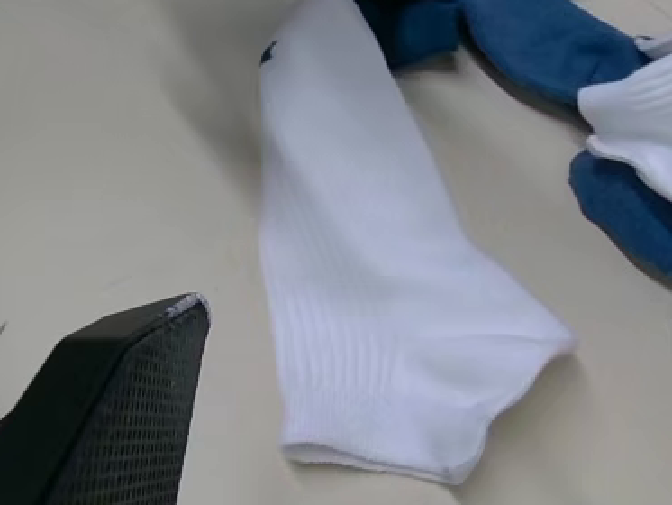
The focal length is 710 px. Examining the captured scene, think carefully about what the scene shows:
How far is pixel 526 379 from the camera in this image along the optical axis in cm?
21.7

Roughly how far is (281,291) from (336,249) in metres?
0.025

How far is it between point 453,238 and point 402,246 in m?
0.019

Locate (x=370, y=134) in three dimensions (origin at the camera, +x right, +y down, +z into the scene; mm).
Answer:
(14, -47, 284)

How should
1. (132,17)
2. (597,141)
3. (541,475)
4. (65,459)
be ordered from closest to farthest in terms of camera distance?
(65,459)
(541,475)
(597,141)
(132,17)

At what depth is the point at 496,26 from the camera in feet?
1.022

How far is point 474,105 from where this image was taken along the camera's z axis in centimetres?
30.1

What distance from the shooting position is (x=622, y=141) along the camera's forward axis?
26.9 centimetres

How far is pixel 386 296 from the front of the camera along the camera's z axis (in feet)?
0.785

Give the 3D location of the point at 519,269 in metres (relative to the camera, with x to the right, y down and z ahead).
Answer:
(0.066, 0.006, 0.250)

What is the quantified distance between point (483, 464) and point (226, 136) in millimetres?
159

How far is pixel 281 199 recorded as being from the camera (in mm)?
263

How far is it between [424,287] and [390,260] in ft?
0.052

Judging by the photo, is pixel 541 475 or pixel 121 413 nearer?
pixel 121 413

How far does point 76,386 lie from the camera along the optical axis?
0.230 feet

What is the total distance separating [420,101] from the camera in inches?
11.83

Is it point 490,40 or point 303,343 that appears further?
point 490,40

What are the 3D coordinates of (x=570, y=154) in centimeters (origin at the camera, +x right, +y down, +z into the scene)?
(9.7, -4.1, 28.6)

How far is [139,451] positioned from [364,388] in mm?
145

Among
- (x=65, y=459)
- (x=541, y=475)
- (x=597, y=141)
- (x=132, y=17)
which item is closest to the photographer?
(x=65, y=459)

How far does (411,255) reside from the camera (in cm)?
25.0

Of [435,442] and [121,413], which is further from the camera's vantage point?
[435,442]

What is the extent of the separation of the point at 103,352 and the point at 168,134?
21.8cm
